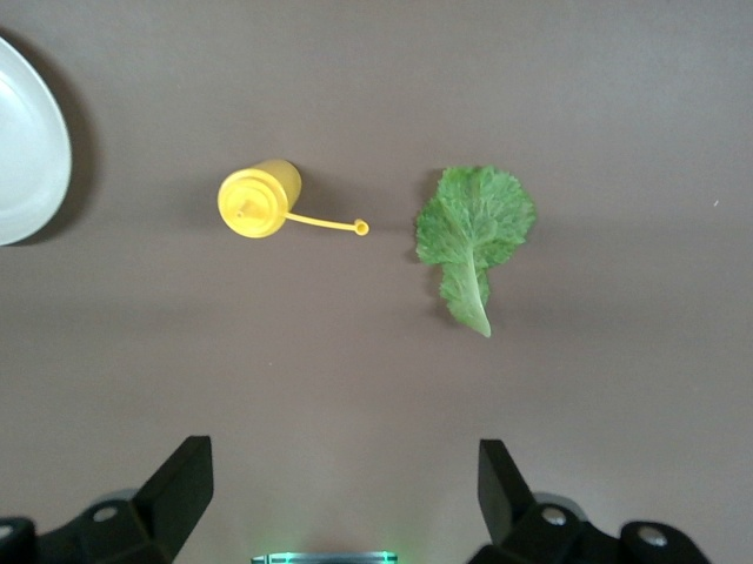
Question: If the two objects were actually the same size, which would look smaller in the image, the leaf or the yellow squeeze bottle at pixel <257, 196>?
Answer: the leaf

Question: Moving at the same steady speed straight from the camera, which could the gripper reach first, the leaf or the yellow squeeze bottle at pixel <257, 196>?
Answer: the yellow squeeze bottle

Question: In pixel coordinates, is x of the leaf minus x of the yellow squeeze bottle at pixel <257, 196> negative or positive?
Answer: positive

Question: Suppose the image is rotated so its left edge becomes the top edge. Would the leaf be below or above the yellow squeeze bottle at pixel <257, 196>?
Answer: below

